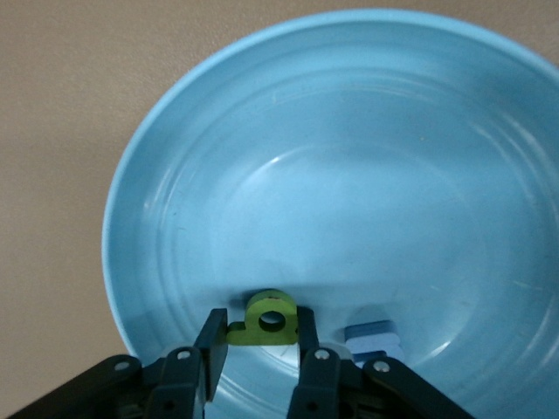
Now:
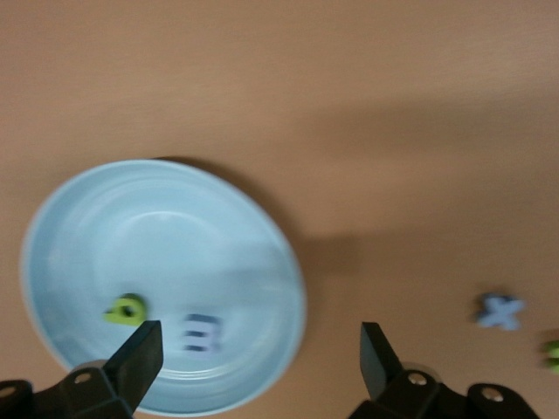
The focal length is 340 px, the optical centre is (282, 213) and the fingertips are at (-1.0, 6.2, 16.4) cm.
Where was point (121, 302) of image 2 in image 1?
[260, 306]
